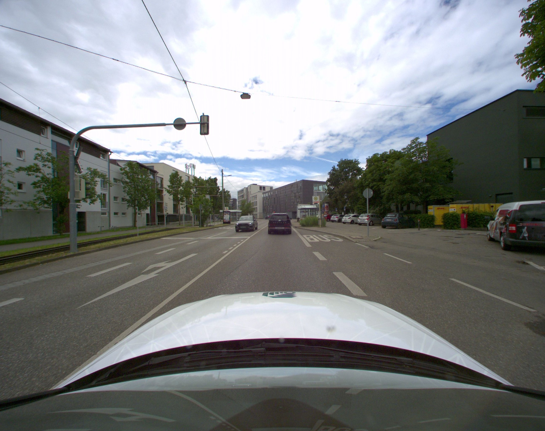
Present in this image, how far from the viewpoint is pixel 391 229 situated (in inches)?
691

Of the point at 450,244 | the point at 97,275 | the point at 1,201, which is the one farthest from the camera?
the point at 1,201

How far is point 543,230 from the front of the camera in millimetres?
6645

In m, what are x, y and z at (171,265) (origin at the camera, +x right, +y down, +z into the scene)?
(-3.31, 1.60, 6.43)

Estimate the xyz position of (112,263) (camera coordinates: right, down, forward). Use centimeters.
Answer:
(-557, 165, 694)

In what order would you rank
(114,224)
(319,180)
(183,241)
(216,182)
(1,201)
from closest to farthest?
(183,241), (1,201), (114,224), (216,182), (319,180)

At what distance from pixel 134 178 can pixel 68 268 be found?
2973cm

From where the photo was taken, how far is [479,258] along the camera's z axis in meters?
6.31

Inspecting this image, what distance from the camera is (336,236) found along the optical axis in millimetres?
14251

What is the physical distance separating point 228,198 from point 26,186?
5355 cm

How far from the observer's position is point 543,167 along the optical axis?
17.8 metres

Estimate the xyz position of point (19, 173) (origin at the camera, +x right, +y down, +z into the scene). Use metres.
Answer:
(-21.78, -3.45, 17.31)

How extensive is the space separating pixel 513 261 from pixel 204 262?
9213 millimetres

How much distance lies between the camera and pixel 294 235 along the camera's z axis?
1496 cm

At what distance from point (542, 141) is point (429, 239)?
17778mm

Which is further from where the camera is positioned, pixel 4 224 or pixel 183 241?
pixel 4 224

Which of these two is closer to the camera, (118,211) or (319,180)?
(118,211)

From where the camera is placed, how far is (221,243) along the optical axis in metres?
11.3

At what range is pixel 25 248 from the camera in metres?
11.8

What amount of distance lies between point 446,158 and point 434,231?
994 centimetres

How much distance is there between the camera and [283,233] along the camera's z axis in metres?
16.9

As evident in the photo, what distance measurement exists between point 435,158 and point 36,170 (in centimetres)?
3895

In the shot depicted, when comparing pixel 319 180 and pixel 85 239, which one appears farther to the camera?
pixel 319 180
